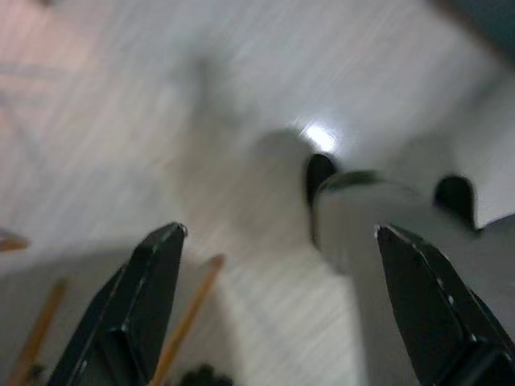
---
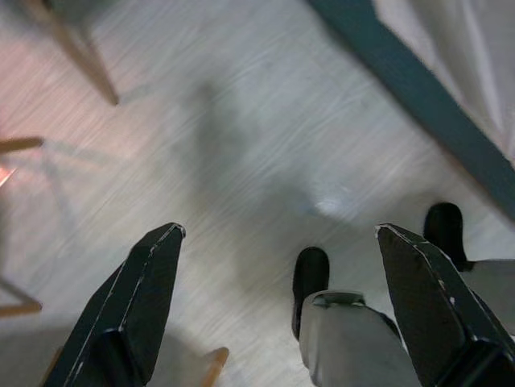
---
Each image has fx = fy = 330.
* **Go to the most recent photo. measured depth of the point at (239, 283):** 68.1 centimetres
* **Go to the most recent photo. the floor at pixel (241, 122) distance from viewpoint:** 65.7 centimetres
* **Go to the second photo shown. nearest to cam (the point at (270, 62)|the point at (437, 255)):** the point at (437, 255)
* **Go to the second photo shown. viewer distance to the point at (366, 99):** 65.4 centimetres
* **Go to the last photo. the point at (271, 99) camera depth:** 65.4 centimetres
